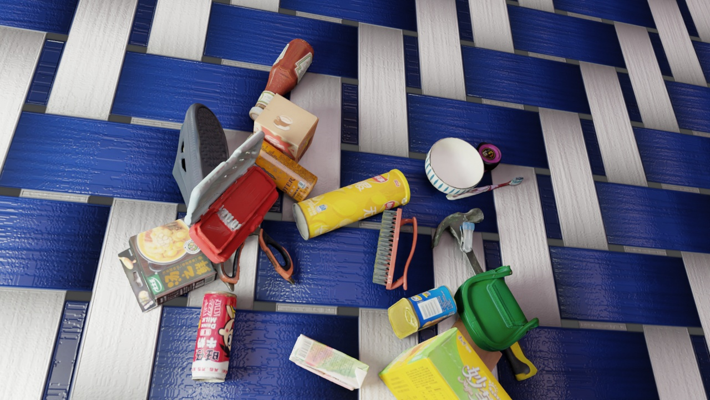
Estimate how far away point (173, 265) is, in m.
0.806
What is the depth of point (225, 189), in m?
0.778
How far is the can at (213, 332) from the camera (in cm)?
79.7
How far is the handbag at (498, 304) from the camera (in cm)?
88.1
